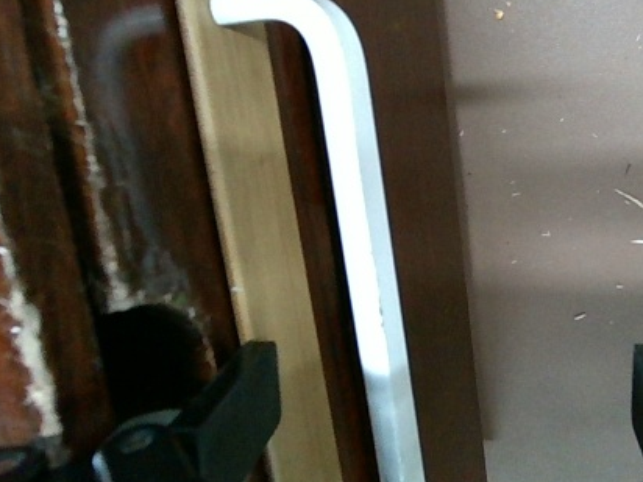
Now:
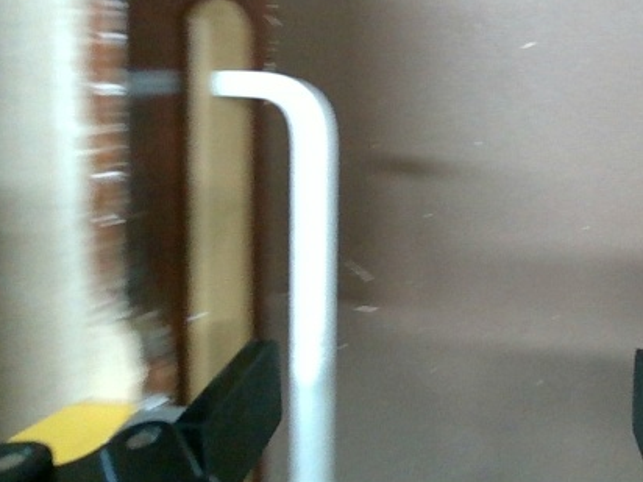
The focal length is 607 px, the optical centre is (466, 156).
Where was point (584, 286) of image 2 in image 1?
out of view
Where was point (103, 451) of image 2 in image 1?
on the gripper
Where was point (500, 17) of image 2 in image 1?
out of view
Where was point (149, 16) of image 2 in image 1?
moved
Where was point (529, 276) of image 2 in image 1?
out of view
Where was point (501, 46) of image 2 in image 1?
out of view
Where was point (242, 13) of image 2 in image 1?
moved
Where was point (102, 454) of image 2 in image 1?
on the gripper
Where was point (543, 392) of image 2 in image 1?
out of view
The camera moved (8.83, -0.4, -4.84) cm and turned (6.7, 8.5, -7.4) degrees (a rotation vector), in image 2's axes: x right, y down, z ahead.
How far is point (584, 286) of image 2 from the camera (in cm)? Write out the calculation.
In image 1: out of view, so can't triangulate
Depth by eye ≈ 31.1 cm
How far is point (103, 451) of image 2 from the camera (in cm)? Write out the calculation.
In image 1: it moves with the camera, so can't triangulate
Depth by eye ≈ 10.7 cm
